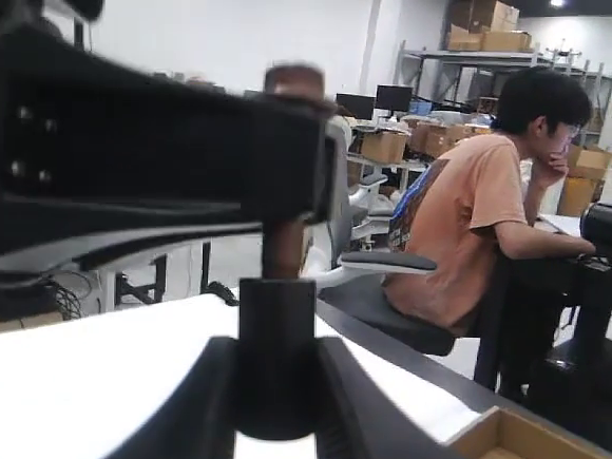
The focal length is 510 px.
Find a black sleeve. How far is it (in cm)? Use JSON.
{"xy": [274, 318], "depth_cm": 11.2}
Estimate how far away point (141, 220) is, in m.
0.11
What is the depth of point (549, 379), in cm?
158.6
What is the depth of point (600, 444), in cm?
172.8
